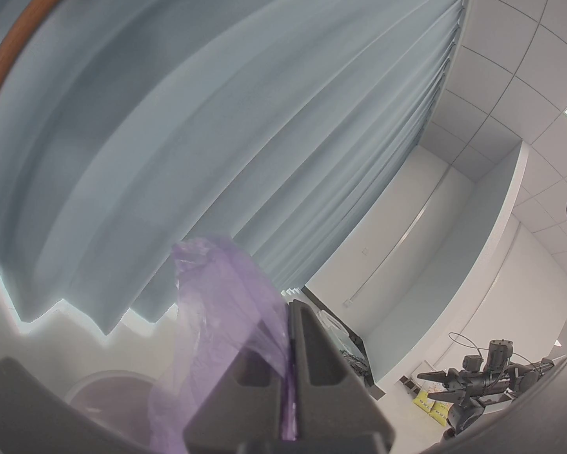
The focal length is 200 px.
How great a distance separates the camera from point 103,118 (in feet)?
0.600

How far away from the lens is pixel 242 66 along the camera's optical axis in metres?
0.310

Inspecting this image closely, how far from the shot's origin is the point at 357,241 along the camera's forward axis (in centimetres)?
262.1

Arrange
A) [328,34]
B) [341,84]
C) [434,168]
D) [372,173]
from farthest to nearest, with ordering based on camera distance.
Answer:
[434,168], [372,173], [341,84], [328,34]

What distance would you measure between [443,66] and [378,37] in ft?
5.464

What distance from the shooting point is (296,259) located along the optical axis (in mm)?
1408

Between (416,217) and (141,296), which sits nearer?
(141,296)

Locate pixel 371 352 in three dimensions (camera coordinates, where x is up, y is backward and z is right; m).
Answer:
(-1.331, -1.871, 0.912)

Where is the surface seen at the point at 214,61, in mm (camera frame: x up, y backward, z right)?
(243, -232, -105)

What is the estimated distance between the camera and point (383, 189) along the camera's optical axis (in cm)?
258.1

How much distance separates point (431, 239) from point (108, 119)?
314.8cm

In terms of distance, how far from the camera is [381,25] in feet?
1.190

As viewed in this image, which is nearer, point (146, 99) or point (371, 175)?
point (146, 99)

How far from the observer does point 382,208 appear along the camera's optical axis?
8.571ft

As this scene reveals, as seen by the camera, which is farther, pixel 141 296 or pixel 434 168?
pixel 434 168

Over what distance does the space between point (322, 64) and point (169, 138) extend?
1.186 ft

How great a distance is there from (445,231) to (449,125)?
1.405 m

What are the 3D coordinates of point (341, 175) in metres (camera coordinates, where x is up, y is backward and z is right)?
(0.247, -0.954, 0.288)

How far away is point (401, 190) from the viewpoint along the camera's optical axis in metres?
2.578

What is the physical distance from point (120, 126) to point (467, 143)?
124.50 inches

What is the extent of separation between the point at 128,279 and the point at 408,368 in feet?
6.170

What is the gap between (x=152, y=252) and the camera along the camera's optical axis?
1.225 feet

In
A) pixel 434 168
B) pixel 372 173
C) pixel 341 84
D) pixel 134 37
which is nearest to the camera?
pixel 134 37
